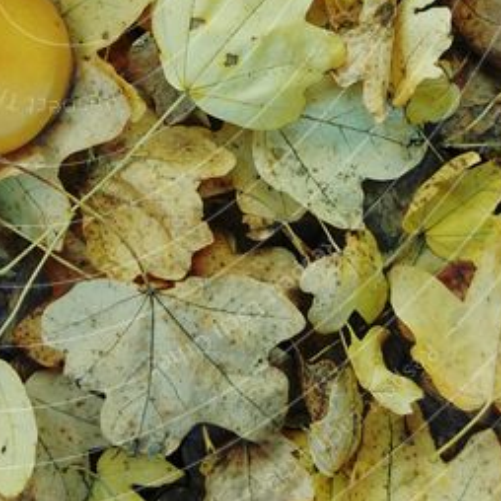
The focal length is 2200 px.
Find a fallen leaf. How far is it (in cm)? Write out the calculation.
Position in the image: (176, 356)
Edges: (46, 340), (281, 371)
Apparent size = √((281 − 46)² + (371 − 340)²) = 237 px
Physical size ≈ 7.6 cm
Distance from the camera = focal length × physical size ÷ apparent size = 2200 × 7.6 ÷ 237 = 70.5 cm
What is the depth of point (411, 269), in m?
0.698
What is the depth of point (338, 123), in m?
0.699
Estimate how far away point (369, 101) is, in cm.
68.1
